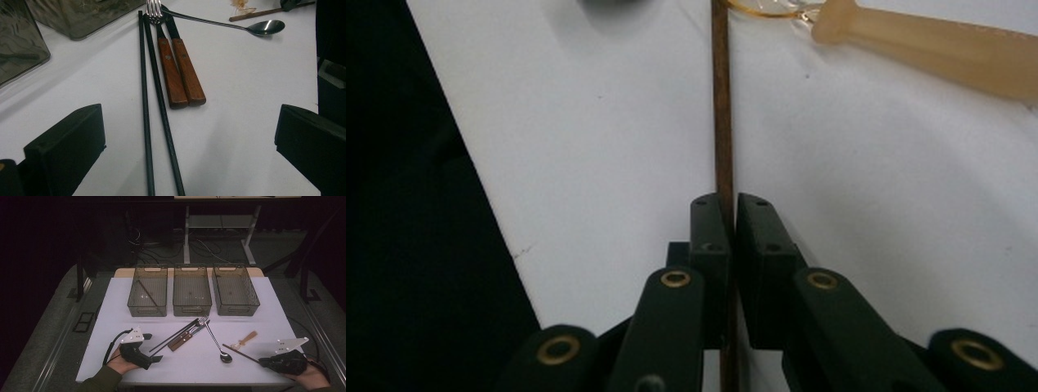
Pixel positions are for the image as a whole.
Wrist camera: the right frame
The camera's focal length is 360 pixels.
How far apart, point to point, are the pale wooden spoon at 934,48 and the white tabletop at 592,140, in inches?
4.6 inches
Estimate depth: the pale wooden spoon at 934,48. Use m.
0.113 meters
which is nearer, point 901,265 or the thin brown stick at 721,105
Point 901,265
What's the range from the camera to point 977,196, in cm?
10.7 centimeters
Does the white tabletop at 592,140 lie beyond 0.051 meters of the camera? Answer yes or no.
Yes
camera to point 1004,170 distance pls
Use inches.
4.4 inches
